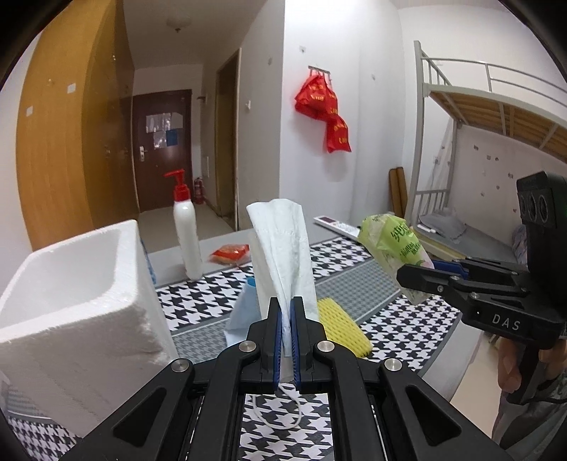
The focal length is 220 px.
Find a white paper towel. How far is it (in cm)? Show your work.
Location: (280, 253)
Opposite edges: (256, 281), (312, 273)
Span in the image = sqrt((312 - 256)**2 + (281 - 273)**2) = 57 px
True span ~ 3.5 cm
Distance from the camera = focal length * true span / span in the image = 220 * 3.5 / 57 = 13.5 cm
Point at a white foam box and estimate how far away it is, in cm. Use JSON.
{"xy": [111, 346], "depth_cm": 9.3}
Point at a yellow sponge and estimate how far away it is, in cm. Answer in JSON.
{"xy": [341, 330], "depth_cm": 27.4}
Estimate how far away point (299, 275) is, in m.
0.131
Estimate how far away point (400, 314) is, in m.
0.311
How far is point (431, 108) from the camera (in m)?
1.577
